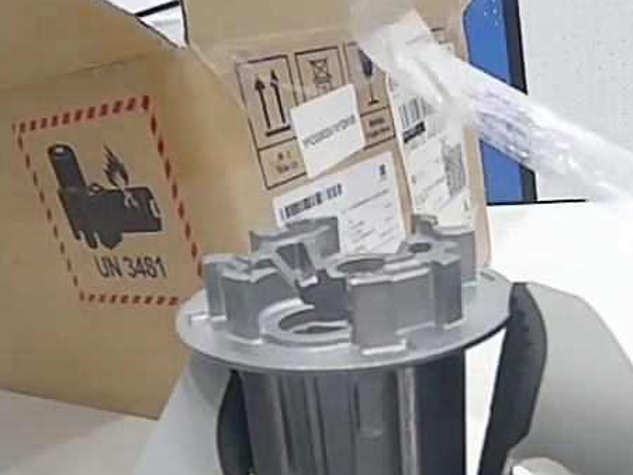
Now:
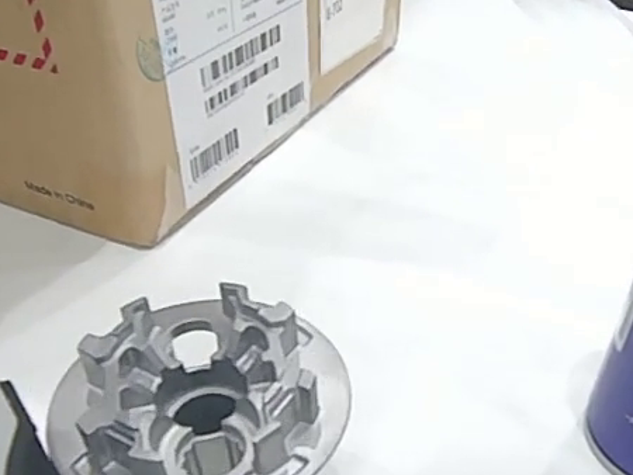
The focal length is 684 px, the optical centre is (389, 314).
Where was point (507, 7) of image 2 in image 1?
[591, 215]
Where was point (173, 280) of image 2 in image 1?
hidden
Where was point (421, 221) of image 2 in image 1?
hidden
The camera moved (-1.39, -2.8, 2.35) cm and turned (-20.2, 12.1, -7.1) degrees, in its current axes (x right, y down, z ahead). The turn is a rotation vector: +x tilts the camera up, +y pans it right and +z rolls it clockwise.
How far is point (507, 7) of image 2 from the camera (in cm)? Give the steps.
In image 1: (591, 215)
Lens distortion: too large to triangulate
Estimated depth ≈ 45.2 cm
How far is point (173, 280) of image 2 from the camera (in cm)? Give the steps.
In image 1: hidden, so can't triangulate
Estimated depth ≈ 23.9 cm
